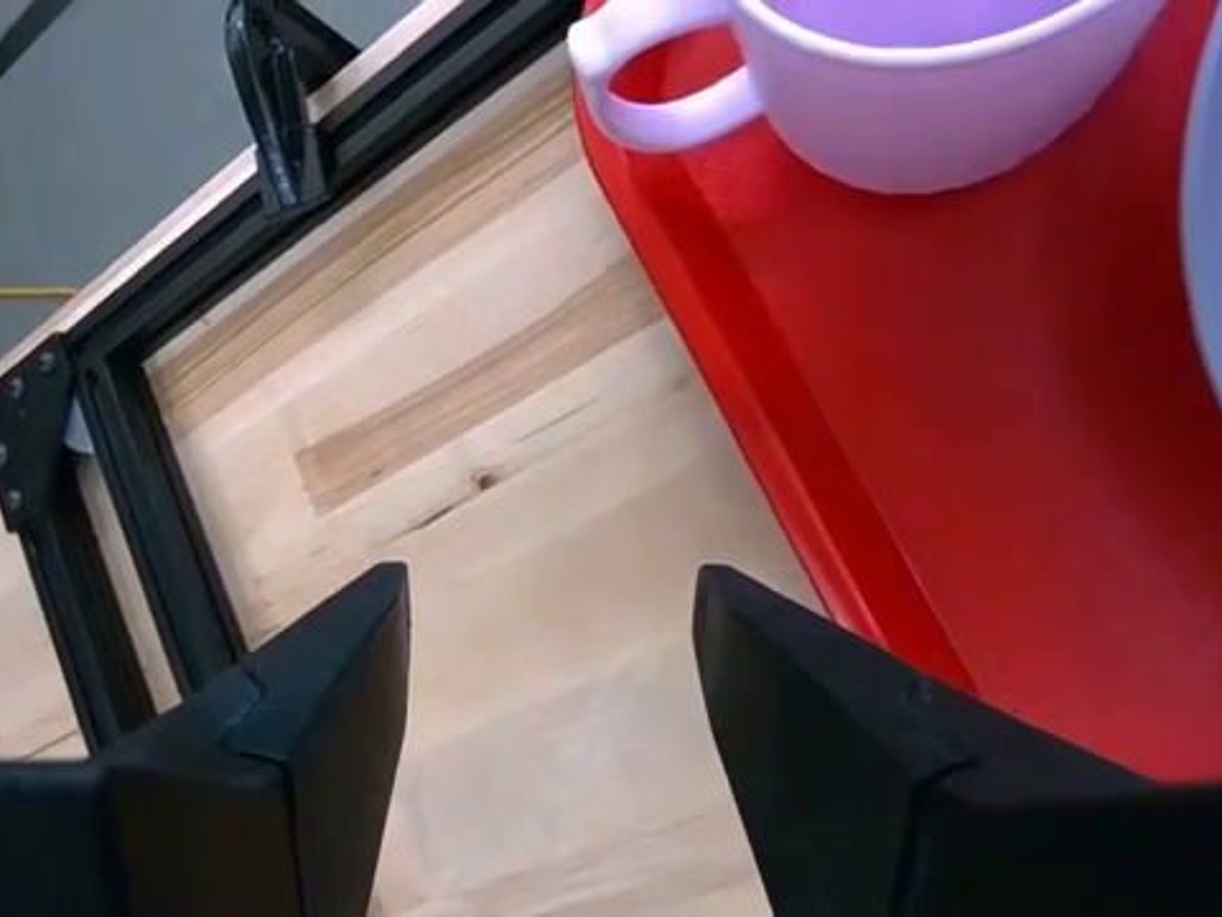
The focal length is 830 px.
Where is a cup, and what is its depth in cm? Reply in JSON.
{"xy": [892, 75], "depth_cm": 14.2}
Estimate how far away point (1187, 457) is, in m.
0.192
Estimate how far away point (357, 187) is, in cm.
29.2
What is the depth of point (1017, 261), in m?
0.207
